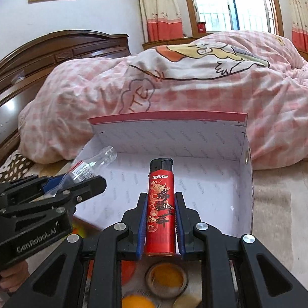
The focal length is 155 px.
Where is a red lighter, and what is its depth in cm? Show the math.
Location: (160, 205)
Endpoints: (147, 206), (174, 206)
Apparent size = 174 - 147 = 27 px
Physical size ≈ 1.9 cm
Distance = focal length * physical size / apparent size = 155 * 1.9 / 27 = 10.9 cm
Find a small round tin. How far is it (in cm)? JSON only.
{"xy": [167, 280], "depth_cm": 13.0}
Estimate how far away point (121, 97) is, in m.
0.28
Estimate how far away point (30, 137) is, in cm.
33.8
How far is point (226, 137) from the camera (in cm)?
20.8
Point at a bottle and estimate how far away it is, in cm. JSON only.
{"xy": [91, 164], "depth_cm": 15.2}
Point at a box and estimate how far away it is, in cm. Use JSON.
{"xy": [169, 137], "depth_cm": 24.7}
